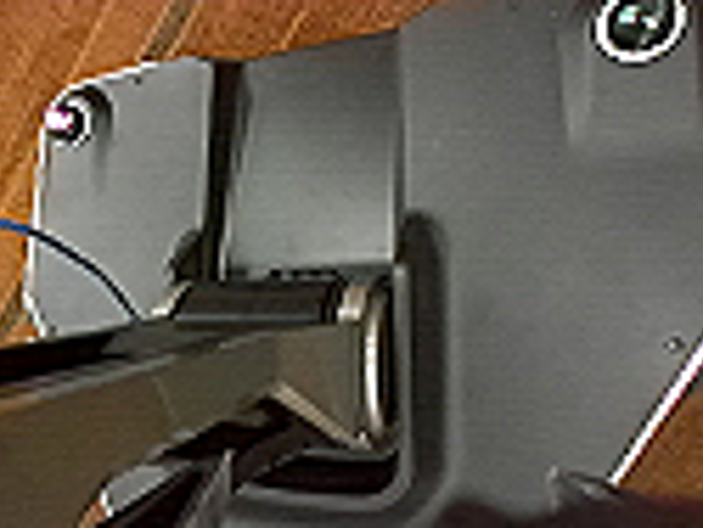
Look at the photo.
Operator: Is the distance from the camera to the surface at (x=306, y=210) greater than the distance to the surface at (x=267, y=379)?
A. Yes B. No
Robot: A. Yes
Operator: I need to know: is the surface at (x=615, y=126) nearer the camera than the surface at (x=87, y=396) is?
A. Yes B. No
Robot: B. No
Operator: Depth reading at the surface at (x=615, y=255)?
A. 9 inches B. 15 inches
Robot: B. 15 inches
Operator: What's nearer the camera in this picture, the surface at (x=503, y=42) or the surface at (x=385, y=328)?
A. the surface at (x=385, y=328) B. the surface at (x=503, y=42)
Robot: A. the surface at (x=385, y=328)
